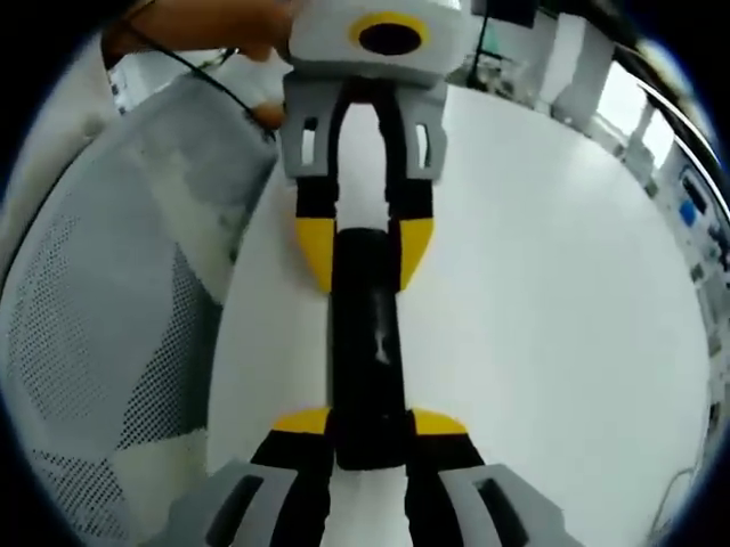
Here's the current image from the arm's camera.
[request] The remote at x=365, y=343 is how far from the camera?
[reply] 12.5 cm
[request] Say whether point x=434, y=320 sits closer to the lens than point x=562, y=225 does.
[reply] Yes
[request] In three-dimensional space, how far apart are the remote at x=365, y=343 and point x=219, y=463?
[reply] 12.3 cm
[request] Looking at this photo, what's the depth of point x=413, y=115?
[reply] 10.8 cm
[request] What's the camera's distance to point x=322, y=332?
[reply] 14.3 cm
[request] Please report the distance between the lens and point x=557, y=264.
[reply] 17.1 cm
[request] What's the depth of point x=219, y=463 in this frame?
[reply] 10.1 cm
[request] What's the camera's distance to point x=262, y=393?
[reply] 12.5 cm
